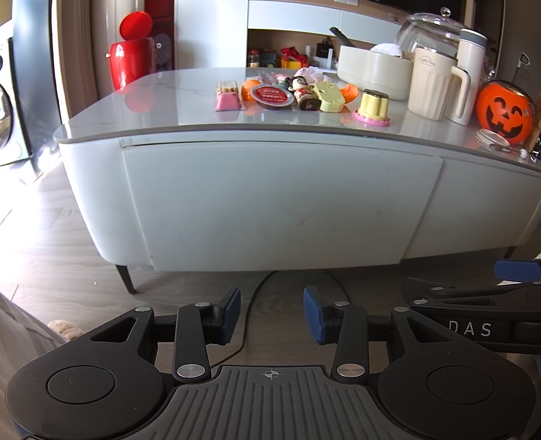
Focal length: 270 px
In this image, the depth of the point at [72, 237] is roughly 70 centimetres.
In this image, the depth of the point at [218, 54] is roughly 146 centimetres.
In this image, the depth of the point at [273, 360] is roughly 48 centimetres.
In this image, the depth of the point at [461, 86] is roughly 39 centimetres.
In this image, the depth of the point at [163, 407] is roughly 5 centimetres.
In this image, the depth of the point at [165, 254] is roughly 42 centimetres.
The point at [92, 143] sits 29 centimetres from the camera.
